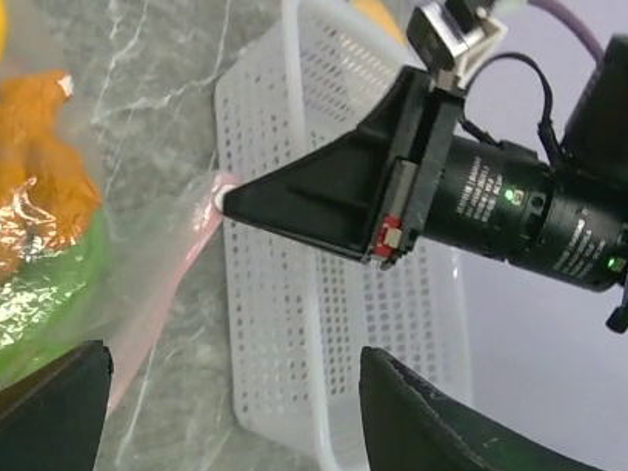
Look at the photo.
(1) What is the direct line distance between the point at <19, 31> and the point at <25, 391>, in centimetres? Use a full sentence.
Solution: The straight-line distance between the point at <19, 31> and the point at <25, 391> is 31.4 centimetres.
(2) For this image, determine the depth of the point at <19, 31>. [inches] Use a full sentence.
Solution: The depth of the point at <19, 31> is 13.7 inches.
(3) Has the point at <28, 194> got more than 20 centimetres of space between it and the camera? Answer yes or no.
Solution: Yes.
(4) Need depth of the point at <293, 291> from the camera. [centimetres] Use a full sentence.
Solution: The camera sees the point at <293, 291> at a depth of 39.3 centimetres.
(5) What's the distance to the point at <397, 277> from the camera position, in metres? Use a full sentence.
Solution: The depth of the point at <397, 277> is 0.611 metres.
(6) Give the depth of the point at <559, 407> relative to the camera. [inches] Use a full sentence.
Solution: Seen from the camera, the point at <559, 407> lies at a depth of 28.9 inches.
